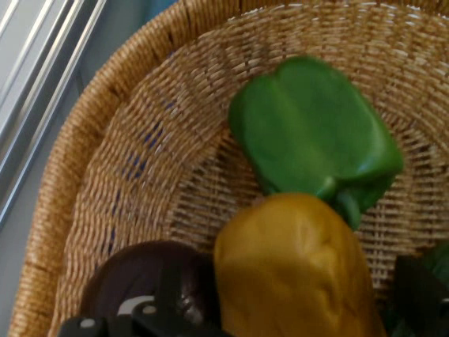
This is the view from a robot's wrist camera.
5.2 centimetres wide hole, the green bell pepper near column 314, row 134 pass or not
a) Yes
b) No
b) No
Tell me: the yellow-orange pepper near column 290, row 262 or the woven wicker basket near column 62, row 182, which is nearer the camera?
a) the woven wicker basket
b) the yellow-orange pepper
b) the yellow-orange pepper
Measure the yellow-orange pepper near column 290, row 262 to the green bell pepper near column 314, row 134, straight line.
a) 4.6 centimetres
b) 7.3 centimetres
b) 7.3 centimetres
